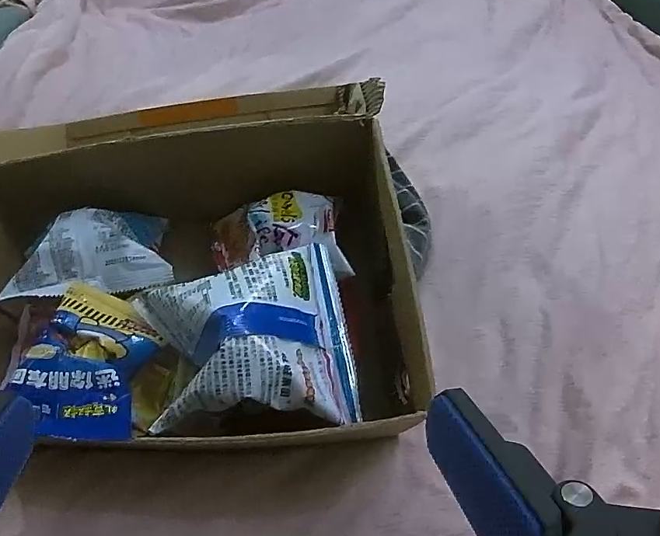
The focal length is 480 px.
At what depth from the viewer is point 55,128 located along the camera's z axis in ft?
1.321

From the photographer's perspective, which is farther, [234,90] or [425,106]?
[234,90]

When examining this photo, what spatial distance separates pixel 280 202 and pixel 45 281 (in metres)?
0.162

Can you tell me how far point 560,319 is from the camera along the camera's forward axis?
34.0 centimetres

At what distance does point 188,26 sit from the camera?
0.859 meters

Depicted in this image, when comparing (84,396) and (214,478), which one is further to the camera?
(214,478)

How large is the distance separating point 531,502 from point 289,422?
182 mm

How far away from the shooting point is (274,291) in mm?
233

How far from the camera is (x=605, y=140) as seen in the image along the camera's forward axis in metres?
0.532

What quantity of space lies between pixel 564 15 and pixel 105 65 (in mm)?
919

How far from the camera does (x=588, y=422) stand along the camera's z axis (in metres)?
0.277

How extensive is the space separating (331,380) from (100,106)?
0.547 metres

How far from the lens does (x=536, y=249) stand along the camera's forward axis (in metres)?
0.394

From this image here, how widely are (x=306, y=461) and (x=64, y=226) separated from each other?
21.3 cm

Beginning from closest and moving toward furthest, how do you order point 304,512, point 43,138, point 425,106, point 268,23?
point 304,512 → point 43,138 → point 425,106 → point 268,23

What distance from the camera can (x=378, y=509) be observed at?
0.824 feet

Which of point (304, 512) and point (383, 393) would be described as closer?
point (304, 512)

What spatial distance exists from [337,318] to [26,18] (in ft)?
2.864

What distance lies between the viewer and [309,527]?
0.796ft

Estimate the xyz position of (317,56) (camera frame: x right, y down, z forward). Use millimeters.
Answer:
(-9, -347, 737)

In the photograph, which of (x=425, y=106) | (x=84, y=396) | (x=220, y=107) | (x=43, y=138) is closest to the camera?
(x=84, y=396)

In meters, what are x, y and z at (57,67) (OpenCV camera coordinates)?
(-0.407, -0.316, 0.604)

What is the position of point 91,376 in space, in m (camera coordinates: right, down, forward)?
(-0.118, 0.056, 0.215)
